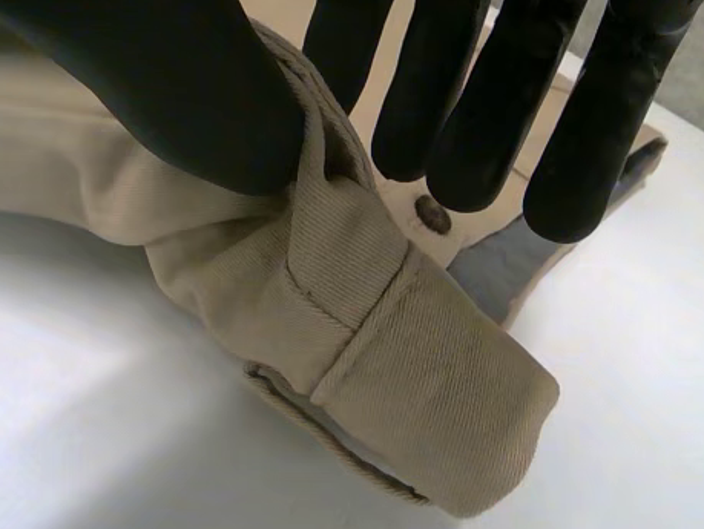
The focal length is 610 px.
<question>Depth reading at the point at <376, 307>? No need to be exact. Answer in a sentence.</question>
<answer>The point at <376, 307> lies at roughly 12 cm from the camera.</answer>
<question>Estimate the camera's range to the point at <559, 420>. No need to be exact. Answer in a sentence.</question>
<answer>The point at <559, 420> sits 21 cm from the camera.</answer>
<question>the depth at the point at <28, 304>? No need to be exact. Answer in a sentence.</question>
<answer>The point at <28, 304> lies at roughly 18 cm from the camera.</answer>
